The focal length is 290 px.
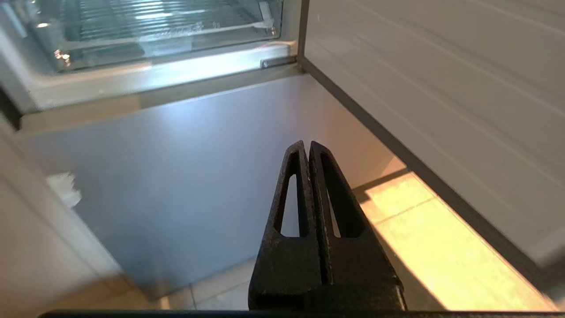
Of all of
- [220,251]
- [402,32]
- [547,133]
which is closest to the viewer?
[547,133]

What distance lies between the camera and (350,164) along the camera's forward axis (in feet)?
3.85

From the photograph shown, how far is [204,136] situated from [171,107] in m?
0.11

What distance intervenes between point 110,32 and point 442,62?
22.46 inches

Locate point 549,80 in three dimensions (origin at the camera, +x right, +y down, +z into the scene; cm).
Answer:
(24.6, -7.6, 26.6)

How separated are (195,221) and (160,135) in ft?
1.07

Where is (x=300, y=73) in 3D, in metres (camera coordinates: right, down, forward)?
(0.039, -0.211, 0.685)

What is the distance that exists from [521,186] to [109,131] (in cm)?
64.4

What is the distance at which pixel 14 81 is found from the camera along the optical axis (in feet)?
1.59

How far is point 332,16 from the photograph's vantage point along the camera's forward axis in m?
0.52

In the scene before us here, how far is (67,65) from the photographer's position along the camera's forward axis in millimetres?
518

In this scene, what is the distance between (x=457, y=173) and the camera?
388mm

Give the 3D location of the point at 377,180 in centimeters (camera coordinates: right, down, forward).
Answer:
(49.1, 10.0, 152.3)

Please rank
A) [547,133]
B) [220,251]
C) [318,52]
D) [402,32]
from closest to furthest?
[547,133] → [402,32] → [318,52] → [220,251]

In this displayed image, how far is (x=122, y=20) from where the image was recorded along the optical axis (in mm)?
542

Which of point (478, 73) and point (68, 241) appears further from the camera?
point (68, 241)

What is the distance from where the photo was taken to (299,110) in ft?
2.45

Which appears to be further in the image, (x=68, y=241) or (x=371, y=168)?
(x=371, y=168)

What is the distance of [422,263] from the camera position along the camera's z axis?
121.1 centimetres

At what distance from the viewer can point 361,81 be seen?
0.51 metres

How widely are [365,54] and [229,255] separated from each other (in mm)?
846

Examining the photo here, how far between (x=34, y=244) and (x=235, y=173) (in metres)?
0.54

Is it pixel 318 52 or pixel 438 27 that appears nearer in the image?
pixel 438 27
